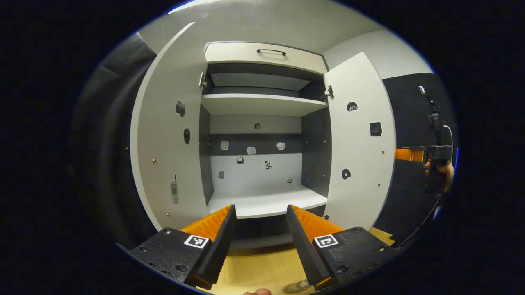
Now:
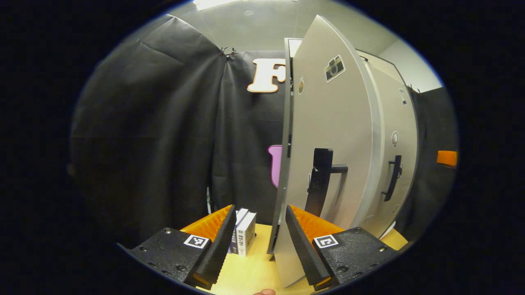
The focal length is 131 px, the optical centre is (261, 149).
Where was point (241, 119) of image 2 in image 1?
hidden
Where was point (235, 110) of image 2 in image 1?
hidden
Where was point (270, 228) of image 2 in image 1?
hidden
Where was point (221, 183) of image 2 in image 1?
hidden
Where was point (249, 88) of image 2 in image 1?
hidden
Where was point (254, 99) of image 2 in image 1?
hidden
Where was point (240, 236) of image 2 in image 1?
hidden
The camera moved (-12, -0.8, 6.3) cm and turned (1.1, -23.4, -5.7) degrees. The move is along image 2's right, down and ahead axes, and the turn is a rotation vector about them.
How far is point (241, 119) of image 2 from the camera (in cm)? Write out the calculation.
Same point in image 1: hidden, so can't triangulate
Depth ≈ 72.7 cm
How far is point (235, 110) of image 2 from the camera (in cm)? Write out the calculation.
Same point in image 1: hidden, so can't triangulate
Depth ≈ 71.8 cm
